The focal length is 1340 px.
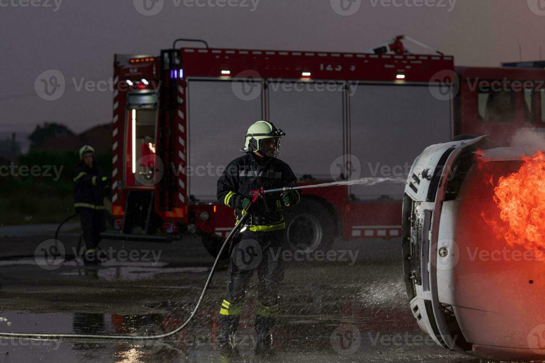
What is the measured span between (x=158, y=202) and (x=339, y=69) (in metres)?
3.89

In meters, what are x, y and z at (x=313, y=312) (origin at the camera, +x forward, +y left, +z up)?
(13.07, -0.40, -1.28)

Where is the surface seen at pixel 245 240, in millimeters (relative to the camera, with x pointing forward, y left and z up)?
(10742, 219, -477)

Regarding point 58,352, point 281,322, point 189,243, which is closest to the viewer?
point 58,352

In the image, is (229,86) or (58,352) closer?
(58,352)

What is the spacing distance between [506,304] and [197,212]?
1290 cm

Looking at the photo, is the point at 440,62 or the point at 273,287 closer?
the point at 273,287

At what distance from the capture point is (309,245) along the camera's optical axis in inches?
826

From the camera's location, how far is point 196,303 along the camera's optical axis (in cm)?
1420

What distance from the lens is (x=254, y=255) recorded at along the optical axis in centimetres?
1062

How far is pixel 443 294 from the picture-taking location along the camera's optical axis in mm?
7844

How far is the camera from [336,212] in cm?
2116

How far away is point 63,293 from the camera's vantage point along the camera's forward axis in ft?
51.8

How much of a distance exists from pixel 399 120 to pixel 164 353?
13.3 m

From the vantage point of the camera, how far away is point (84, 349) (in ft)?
33.4

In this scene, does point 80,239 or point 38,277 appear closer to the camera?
point 38,277

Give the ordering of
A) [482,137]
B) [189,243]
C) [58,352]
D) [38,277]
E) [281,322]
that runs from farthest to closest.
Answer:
[189,243] → [38,277] → [281,322] → [58,352] → [482,137]

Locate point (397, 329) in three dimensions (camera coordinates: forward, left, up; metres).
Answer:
(11.45, -1.07, -1.27)

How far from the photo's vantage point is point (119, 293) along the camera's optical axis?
15.7 meters

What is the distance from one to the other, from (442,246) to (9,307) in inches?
282

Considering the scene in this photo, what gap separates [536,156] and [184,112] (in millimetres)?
12944

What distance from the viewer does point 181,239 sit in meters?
20.6

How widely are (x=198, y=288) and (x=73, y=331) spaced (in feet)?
15.9
